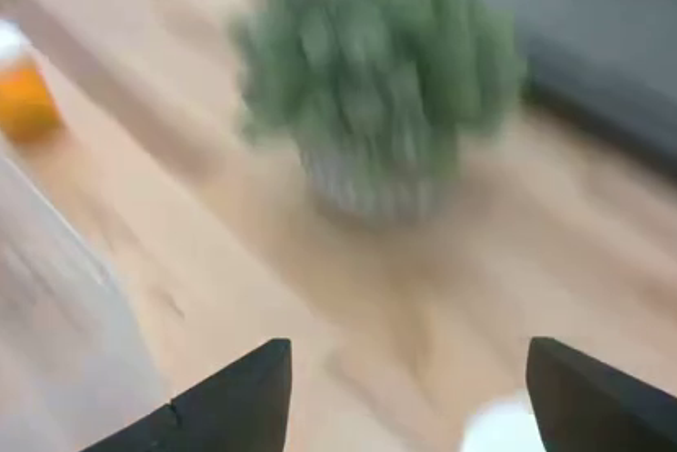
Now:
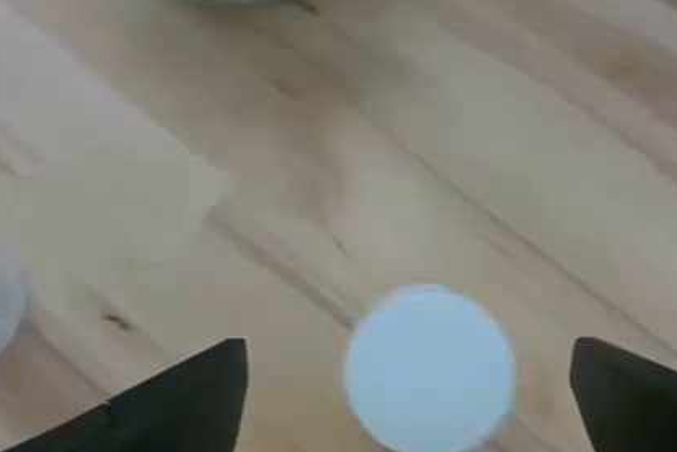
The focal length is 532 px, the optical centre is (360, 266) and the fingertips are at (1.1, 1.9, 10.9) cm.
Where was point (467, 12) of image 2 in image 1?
[531, 244]
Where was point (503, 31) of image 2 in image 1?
[558, 260]
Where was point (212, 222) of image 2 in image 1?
[330, 368]
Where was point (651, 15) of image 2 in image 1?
[665, 260]
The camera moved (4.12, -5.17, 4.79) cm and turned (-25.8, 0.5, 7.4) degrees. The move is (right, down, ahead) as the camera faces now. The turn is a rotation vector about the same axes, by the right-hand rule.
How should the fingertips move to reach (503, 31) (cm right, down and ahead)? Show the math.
Match in image 1: (558, 260)
Lens distortion: small
Corrected for the turn = (558, 260) rotated by (25.8, -0.5, -7.4) degrees = (558, -28)
Parallax in y = -28 − 31 = -59 px
Pixels from centre = -28 − 266 = -294 px
Depth = (focal length × move down − pixels from centre × move ahead) ÷ parallax = (532 × (-5.17) − (-294) × 4.79) ÷ (-59) = (-2750.44 − (-1408.26)) ÷ (-59) = -1342.18 ÷ (-59) = 22.7 cm
Right of the camera = (x − centre x) × depth ÷ focal length = (503 − 360) × 22.7 ÷ 532 = 6.1 cm
Down from the camera = (y − centre y) × depth ÷ focal length = (31 − 266) × 22.7 ÷ 532 = -10.0 cm
Offset = (right, down, depth) − fingertips = (6.1, -10.0, 22.7) − (1.1, 1.9, 10.9) = (5.0, -11.9, 11.8) cm
Between the fingers? no
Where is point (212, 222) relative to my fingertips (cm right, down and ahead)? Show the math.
Match in image 1: (330, 368)
Lens distortion: small
Corrected for the turn = (330, 368) rotated by (25.8, -0.5, -7.4) degrees = (323, 128)
Parallax in x = 323 − 212 = 111 px
Pixels from centre = 323 − 360 = -37 px
Depth = (focal length × move right − pixels from centre × move ahead) ÷ parallax = (532 × 4.12 − (-37) × 4.79) ÷ 111 = (2191.84 − (-177.23)) ÷ 111 = 2369.07 ÷ 111 = 21.3 cm
Right of the camera = (x − centre x) × depth ÷ focal length = (212 − 360) × 21.3 ÷ 532 = -5.9 cm
Down from the camera = (y − centre y) × depth ÷ focal length = (222 − 266) × 21.3 ÷ 532 = -1.8 cm
Offset = (right, down, depth) − fingertips = (-5.9, -1.8, 21.3) − (1.1, 1.9, 10.9) = (-7.0, -3.7, 10.4) cm
Between the fingers? no
